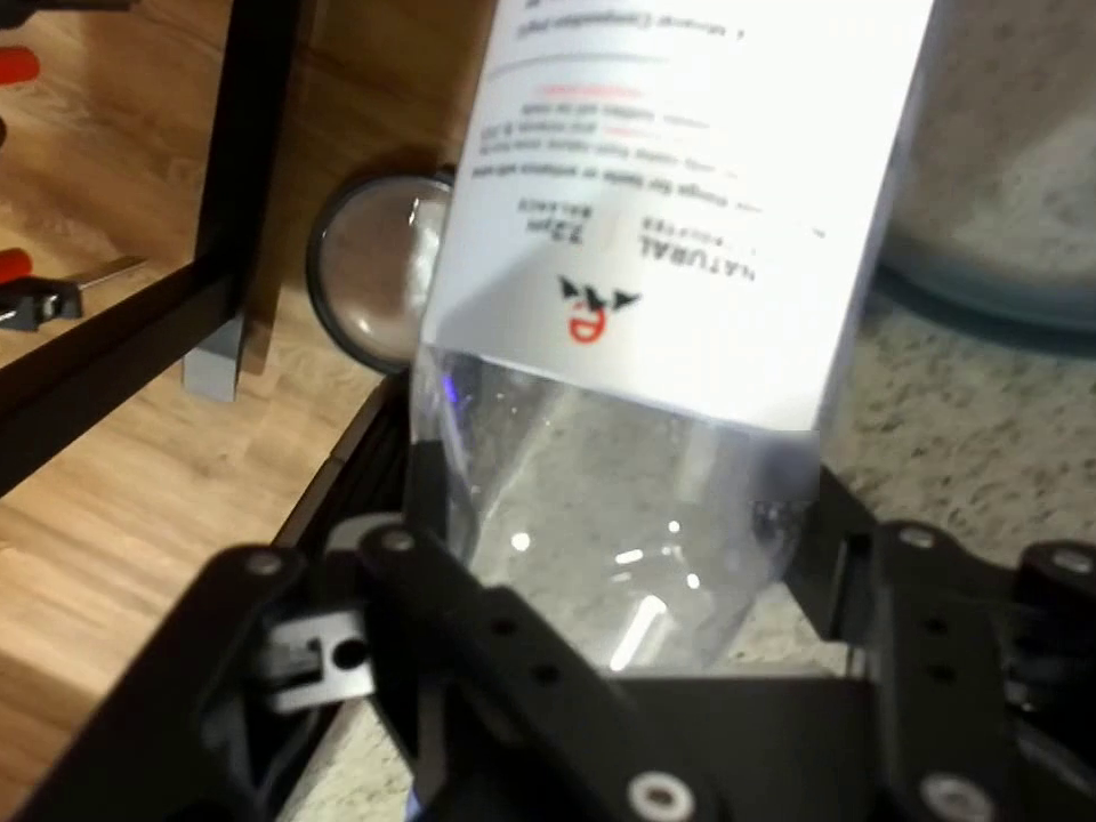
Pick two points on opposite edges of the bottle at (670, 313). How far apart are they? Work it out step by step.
Actual size ≈ 7.0 cm
Edge pixels: (438, 259), (846, 355)
Size in the image = sqrt((846 - 438)^2 + (355 - 259)^2) = 419 px
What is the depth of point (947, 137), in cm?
25.5
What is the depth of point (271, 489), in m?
1.419
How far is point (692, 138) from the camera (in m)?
0.126
